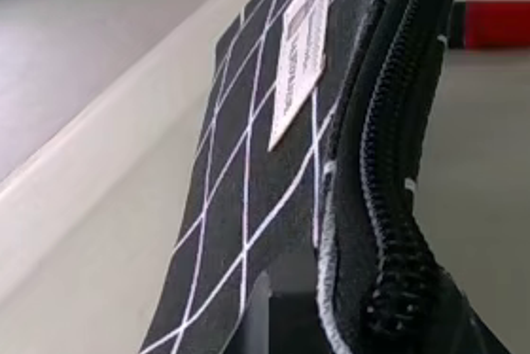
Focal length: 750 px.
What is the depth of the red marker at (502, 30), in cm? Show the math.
Actual size ≈ 1.6 cm
Edges: (502, 0), (502, 48)
Apparent size = 48 - 0 = 48 px
Depth = focal length · actual size / apparent size = 750 · 1.6 / 48 = 25.0 cm
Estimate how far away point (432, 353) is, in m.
0.069
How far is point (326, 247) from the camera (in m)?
0.080
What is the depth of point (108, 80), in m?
0.315
